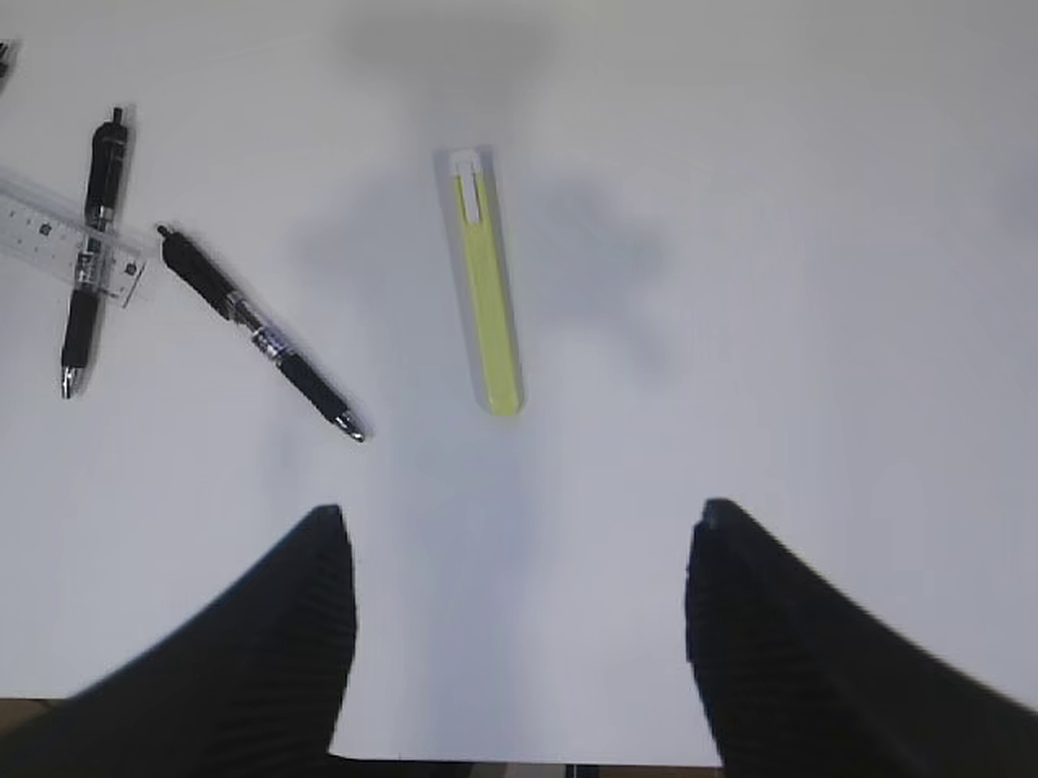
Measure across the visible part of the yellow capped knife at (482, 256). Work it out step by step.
True size ≈ 12.7 cm
Edges: (466, 151), (506, 414)
Apparent size = √((506 - 466)² + (414 - 151)²) = 266 px
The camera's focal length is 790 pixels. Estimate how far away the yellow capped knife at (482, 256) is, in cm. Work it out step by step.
Distance from the camera = focal length · true size / apparent size = 790 · 12.7 / 266 = 37.7 cm
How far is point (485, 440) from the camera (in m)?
0.380
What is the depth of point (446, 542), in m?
0.379
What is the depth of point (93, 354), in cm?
40.2
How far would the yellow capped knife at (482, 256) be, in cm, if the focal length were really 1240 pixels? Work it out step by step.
Distance from the camera = focal length · true size / apparent size = 1240 · 12.7 / 266 = 59.2 cm
